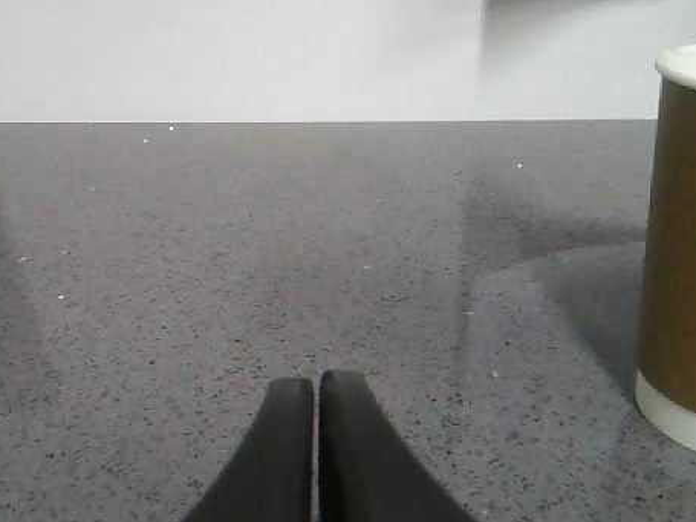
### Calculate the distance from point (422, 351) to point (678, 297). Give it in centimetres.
Approximately 9.8 centimetres.

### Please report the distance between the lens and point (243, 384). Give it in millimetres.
I'd estimate 290 millimetres.

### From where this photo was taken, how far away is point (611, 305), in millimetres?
Roughly 354 millimetres.

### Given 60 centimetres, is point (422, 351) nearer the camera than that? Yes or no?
Yes.

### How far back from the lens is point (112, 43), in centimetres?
Maybe 60.6 centimetres.

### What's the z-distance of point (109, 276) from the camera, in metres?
Somewhere near 0.366 metres.

